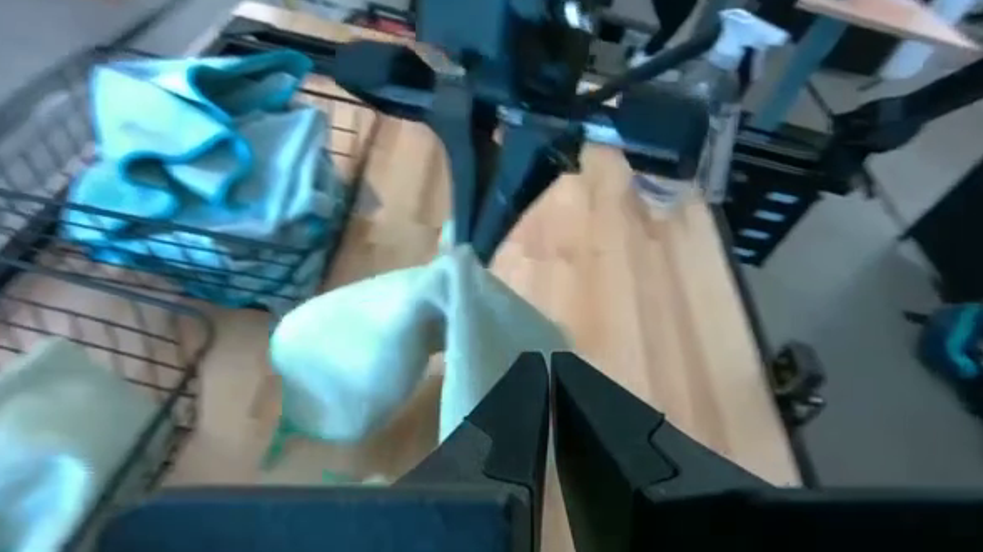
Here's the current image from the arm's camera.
1. What distance is the cloth located at <207, 197> from the robot's fingertips, in meters?
0.410
